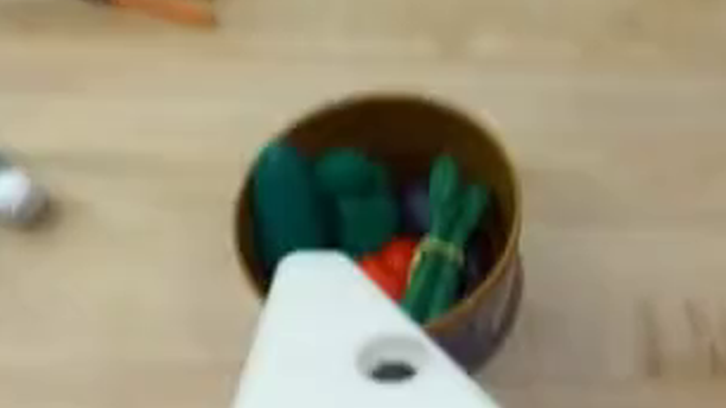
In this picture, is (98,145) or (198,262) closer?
(198,262)

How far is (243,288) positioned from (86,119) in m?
0.179

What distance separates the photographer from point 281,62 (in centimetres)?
61.1

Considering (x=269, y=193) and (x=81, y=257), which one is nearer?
(x=269, y=193)

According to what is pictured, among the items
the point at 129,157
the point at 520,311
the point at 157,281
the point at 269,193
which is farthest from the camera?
the point at 129,157

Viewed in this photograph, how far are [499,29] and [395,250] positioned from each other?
0.225 meters

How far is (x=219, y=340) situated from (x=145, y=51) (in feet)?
0.785

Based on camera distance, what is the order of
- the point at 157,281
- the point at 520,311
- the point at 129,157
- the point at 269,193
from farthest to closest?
the point at 129,157
the point at 157,281
the point at 520,311
the point at 269,193

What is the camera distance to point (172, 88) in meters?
0.613

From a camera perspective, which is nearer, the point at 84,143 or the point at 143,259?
the point at 143,259

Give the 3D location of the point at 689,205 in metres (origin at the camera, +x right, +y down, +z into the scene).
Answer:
(0.195, 0.002, 0.497)

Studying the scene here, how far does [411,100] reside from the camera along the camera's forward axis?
1.483 ft

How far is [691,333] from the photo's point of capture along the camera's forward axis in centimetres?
45.6

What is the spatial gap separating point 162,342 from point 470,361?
0.580 ft

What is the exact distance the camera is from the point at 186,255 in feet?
1.767

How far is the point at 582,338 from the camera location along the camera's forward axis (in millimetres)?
467

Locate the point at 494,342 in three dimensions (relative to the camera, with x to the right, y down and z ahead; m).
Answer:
(0.069, 0.072, 0.453)

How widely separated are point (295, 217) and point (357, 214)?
33mm

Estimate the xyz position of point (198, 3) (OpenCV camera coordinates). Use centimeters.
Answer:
(-12.0, -14.9, 65.7)

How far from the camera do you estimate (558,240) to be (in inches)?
19.70

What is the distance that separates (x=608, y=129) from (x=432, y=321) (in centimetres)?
21.2

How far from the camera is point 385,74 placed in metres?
0.590

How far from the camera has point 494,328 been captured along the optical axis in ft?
1.430
